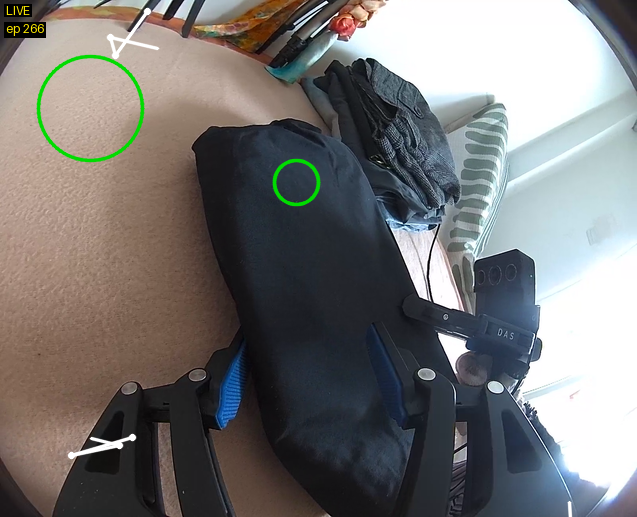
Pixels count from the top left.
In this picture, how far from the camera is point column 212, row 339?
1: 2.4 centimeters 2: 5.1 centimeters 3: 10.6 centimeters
3
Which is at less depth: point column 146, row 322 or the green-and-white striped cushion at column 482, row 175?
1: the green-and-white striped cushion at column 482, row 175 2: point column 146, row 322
2
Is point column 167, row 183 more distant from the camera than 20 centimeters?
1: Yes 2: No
2
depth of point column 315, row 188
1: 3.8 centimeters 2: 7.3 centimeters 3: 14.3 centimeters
3
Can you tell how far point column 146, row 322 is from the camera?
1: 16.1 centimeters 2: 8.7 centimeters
2
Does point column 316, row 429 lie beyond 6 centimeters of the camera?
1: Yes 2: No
1
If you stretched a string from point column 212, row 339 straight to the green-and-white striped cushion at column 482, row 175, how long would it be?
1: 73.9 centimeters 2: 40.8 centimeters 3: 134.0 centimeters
1
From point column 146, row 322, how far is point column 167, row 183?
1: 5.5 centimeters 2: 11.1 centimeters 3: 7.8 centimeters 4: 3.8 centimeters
3
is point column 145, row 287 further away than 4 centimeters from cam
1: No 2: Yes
2
